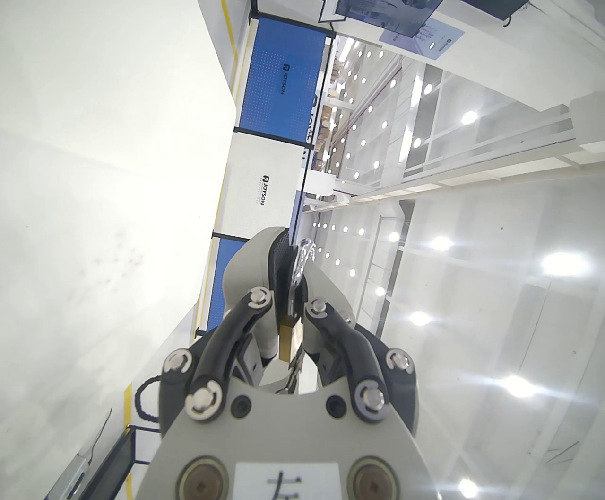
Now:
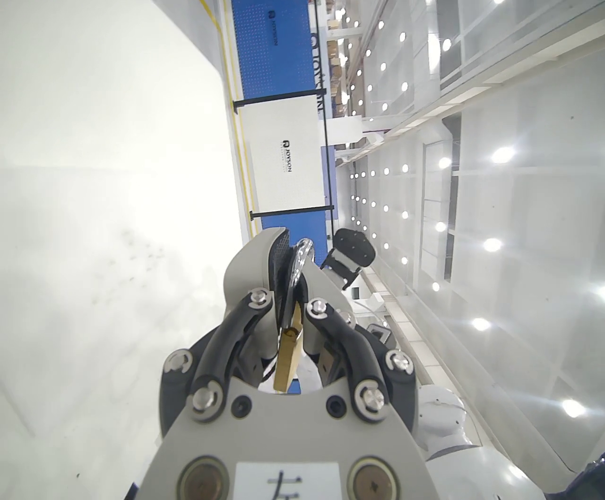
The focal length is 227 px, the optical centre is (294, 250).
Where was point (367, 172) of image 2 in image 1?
[329, 225]
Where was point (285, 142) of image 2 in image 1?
[265, 177]
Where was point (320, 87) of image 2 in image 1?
[310, 141]
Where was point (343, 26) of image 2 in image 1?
[340, 98]
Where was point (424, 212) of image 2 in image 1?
[369, 274]
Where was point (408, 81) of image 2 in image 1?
[380, 161]
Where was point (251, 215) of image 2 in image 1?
[213, 233]
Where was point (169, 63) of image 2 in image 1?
[204, 89]
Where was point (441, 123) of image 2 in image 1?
[398, 203]
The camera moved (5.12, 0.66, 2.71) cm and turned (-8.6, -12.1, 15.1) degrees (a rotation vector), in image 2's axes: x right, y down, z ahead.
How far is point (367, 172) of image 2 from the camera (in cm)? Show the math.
In image 1: (329, 225)
Lens distortion: small
Without the rotation = (329, 225) rotated by (8.6, 12.1, -15.1) degrees = (369, 172)
Parallax in x = 369 - 367 = 2 px, too small to triangulate
Depth ≈ 1077.1 cm
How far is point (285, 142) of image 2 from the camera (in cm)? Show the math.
In image 1: (265, 177)
Lens distortion: small
Without the rotation = (265, 177) rotated by (8.6, 12.1, -15.1) degrees = (289, 143)
Parallax in x = 289 - 285 = 4 px, too small to triangulate
Depth ≈ 298.9 cm
